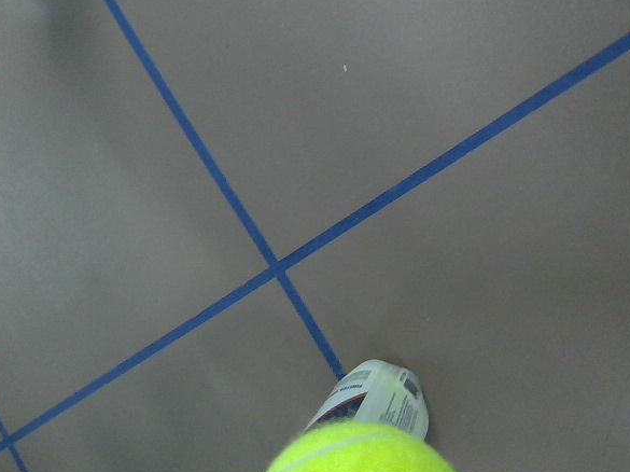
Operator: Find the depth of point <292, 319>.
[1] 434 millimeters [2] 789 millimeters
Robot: 1
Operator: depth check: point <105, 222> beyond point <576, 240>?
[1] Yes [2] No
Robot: 1
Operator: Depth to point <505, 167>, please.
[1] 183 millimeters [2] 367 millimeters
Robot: 2
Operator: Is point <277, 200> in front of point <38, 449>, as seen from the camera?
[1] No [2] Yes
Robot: 2
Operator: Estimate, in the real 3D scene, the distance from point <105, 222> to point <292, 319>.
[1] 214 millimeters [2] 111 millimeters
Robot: 1
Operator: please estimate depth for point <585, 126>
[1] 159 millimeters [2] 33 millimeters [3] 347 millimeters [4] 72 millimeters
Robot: 3
